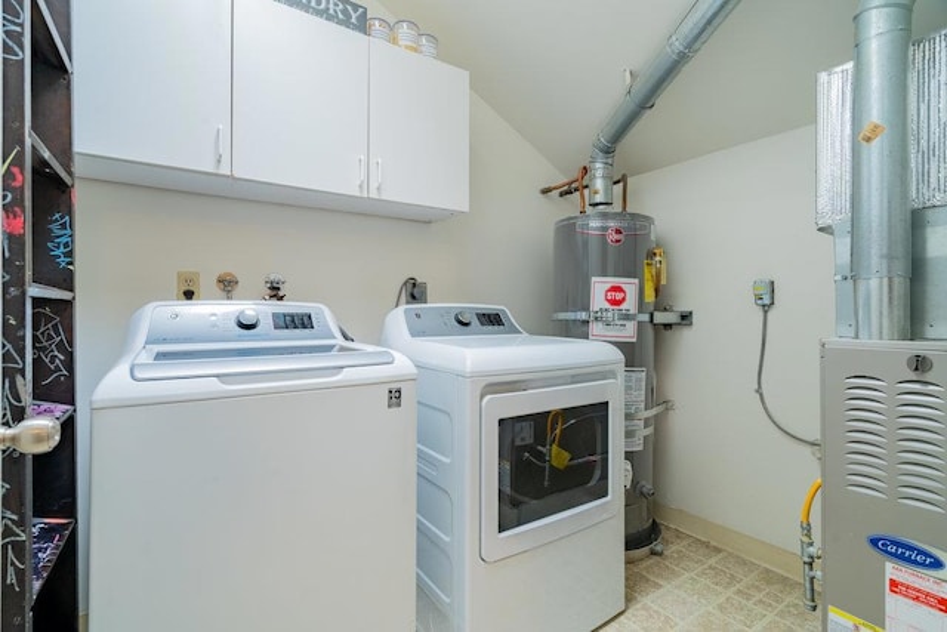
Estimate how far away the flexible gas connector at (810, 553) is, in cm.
126.5
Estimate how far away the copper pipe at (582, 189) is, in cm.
249.3
